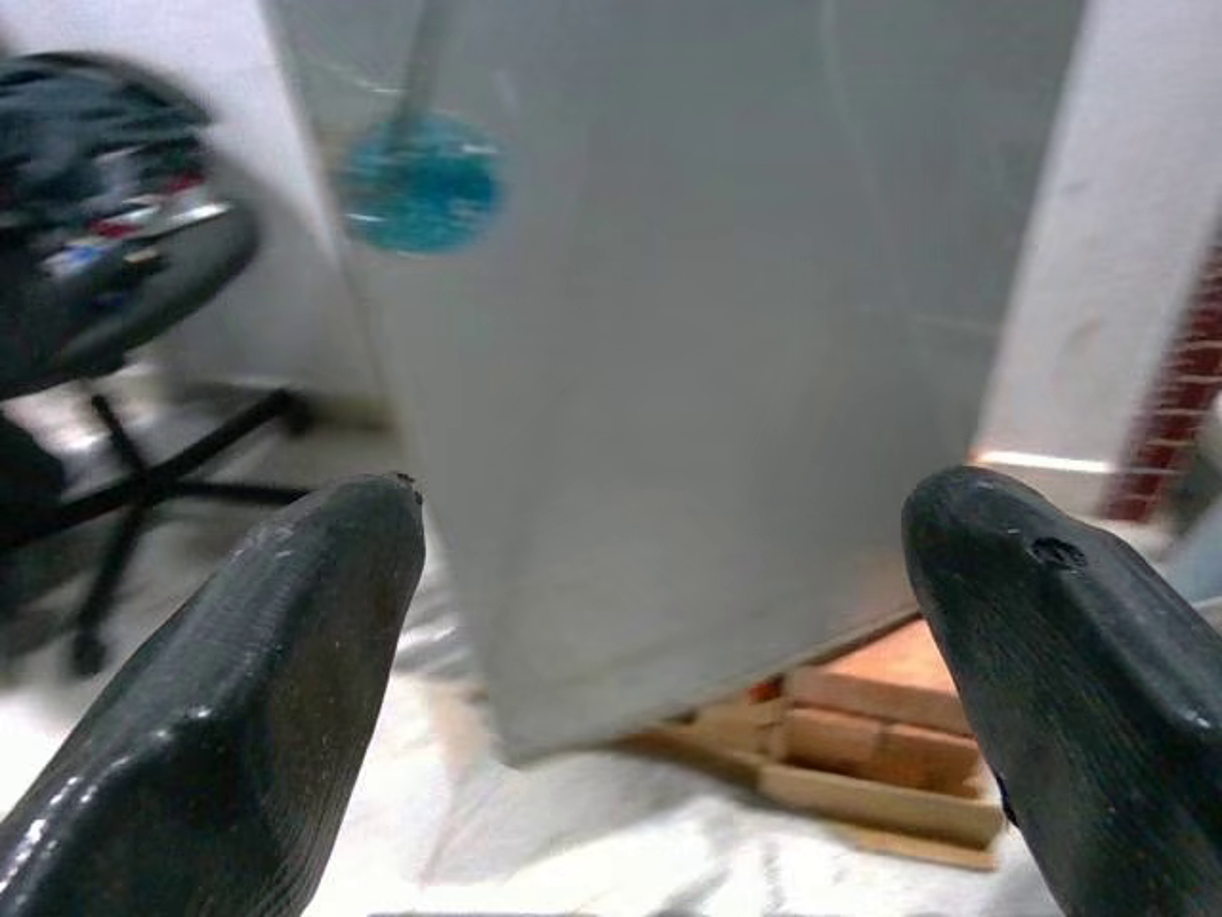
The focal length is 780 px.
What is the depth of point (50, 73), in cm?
96.3
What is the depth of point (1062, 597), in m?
0.068
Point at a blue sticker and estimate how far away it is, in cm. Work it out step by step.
Position in the image: (426, 199)
Opposite edges: (346, 200), (498, 171)
Size in pixels = sqrt((498 - 346)^2 + (200 - 171)^2) = 155 px
Real size ≈ 6.5 cm
Depth = focal length * real size / size in pixels = 780 * 6.5 / 155 = 32.7 cm
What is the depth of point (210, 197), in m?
1.032
